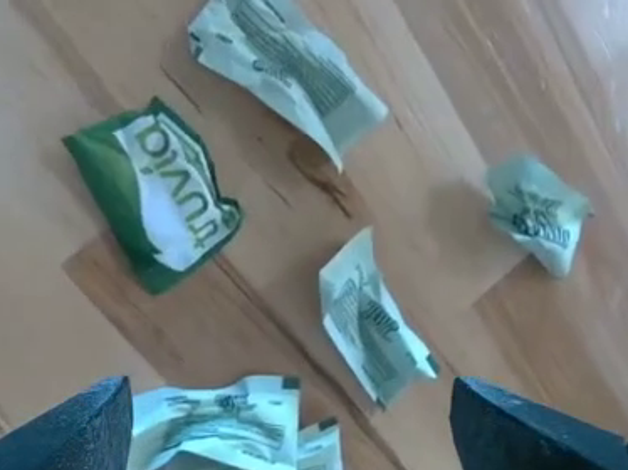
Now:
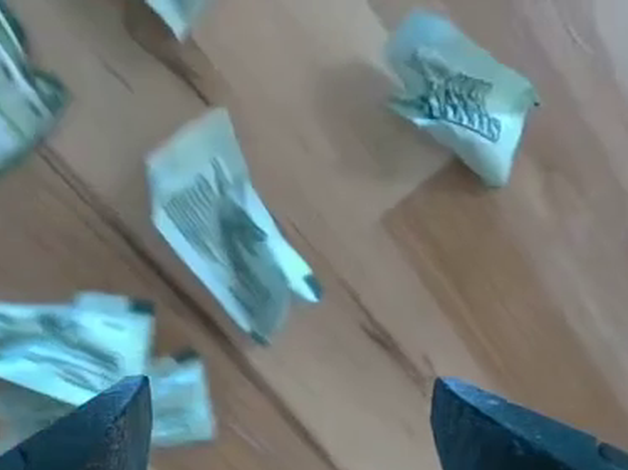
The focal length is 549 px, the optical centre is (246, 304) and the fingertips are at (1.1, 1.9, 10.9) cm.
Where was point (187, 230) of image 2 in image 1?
[339, 324]
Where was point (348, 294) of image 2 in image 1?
[446, 365]
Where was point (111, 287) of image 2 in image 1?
[269, 370]
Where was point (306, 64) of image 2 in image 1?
[421, 184]
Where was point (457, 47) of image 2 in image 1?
[548, 181]
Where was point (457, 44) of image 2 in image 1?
[548, 179]
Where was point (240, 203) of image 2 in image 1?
[377, 299]
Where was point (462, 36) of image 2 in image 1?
[551, 172]
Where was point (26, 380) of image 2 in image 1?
[216, 455]
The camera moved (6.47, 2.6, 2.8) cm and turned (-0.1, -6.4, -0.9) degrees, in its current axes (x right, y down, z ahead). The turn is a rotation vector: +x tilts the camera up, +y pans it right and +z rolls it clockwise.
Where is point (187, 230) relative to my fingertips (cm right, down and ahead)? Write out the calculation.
Match in image 1: (339, 324)
Lens distortion: small
With the camera's turn undone = (339, 324) rotated by (0.1, 6.4, 0.9) degrees = (403, 326)
Disparity in x = 403 - 187 = 216 px
Pixels from centre = 403 - 246 = 157 px
Depth = (focal length * move right - pixels from centre * move ahead) / disparity = (549 * 6.47 - 157 * 2.8) / 216 = (3552.03 - 439.6) / 216 = 3112.43 / 216 = 14.4 cm
Right of the camera = (x - centre x) * depth / focal length = (187 - 246) * 14.4 / 549 = -1.5 cm
Down from the camera = (y - centre y) * depth / focal length = (230 - 304) * 14.4 / 549 = -1.9 cm
From the fingertips = (right, down, depth) - fingertips = (-1.5, -1.9, 14.4) - (1.1, 1.9, 10.9) = (-2.6, -3.8, 3.5) cm
Between the fingers? no
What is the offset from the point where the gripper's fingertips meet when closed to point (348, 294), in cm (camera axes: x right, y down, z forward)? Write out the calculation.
Match in image 1: (446, 365)
Lens distortion: small
With the camera's turn undone = (446, 365) rotated by (0.1, 6.4, 0.9) degrees = (518, 371)
Disparity in x = 518 - 348 = 170 px
Pixels from centre = 518 - 246 = 272 px
Depth = (focal length * move right - pixels from centre * move ahead) / disparity = (549 * 6.47 - 272 * 2.8) / 170 = (3552.03 - 761.6) / 170 = 2790.43 / 170 = 16.4 cm
Right of the camera = (x - centre x) * depth / focal length = (348 - 246) * 16.4 / 549 = 3.0 cm
Down from the camera = (y - centre y) * depth / focal length = (294 - 304) * 16.4 / 549 = -0.3 cm
From the fingertips = (right, down, depth) - fingertips = (3.0, -0.3, 16.4) - (1.1, 1.9, 10.9) = (1.9, -2.2, 5.5) cm
Between the fingers? no
